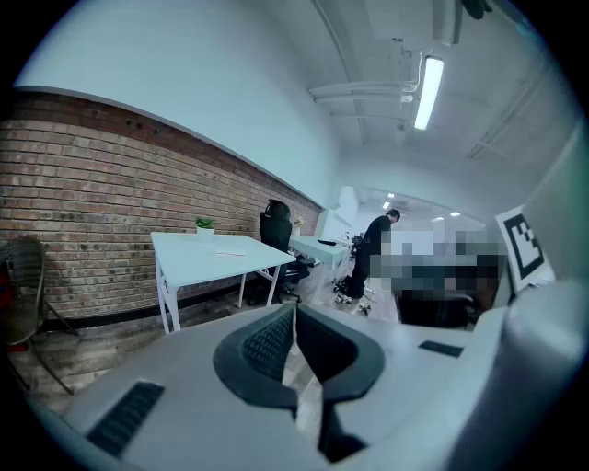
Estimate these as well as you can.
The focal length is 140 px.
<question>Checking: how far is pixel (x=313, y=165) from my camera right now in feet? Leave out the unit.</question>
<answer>6.8</answer>
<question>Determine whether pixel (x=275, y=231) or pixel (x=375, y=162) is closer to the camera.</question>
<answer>pixel (x=275, y=231)</answer>
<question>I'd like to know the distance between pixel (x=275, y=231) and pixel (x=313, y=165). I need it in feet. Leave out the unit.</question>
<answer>4.6</answer>
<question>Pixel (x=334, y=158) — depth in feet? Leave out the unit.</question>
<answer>9.0</answer>
